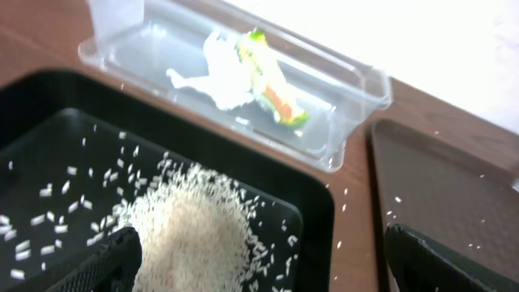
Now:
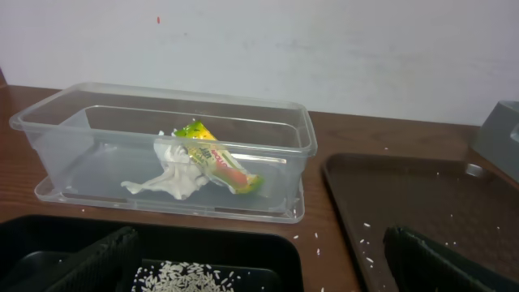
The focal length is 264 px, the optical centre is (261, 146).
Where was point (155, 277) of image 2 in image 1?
[183, 175]
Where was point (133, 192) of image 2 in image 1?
[176, 86]
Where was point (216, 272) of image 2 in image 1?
[242, 190]
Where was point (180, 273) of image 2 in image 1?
[207, 179]
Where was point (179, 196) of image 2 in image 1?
[221, 105]
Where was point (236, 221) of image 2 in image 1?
[271, 149]
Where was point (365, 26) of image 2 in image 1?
out of view
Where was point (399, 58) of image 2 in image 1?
[499, 38]
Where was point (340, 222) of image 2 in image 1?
[372, 187]
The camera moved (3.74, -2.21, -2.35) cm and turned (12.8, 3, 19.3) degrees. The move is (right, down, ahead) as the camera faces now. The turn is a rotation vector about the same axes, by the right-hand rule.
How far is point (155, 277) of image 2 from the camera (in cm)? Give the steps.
In image 1: (183, 175)
Lens distortion: small
With the camera's turn undone = (183, 175) rotated by (-12.8, -3, -19.3) degrees = (188, 266)
Parallax in x = 188 - 155 = 33 px
Pixels from centre = 188 - 261 = -73 px
Depth = (focal length × move right - pixels from centre × move ahead) / parallax = (264 × 3.74 - (-73) × (-2.35)) / 33 = (987.36 - 171.55) / 33 = 815.81 / 33 = 24.7 cm
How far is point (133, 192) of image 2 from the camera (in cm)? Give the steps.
In image 1: (176, 86)
Lens distortion: small
With the camera's turn undone = (176, 86) rotated by (-12.8, -3, -19.3) degrees = (157, 178)
Parallax in x = 157 - 133 = 24 px
Pixels from centre = 157 - 261 = -104 px
Depth = (focal length × move right - pixels from centre × move ahead) / parallax = (264 × 3.74 - (-104) × (-2.35)) / 24 = (987.36 - 244.4) / 24 = 742.96 / 24 = 31.0 cm
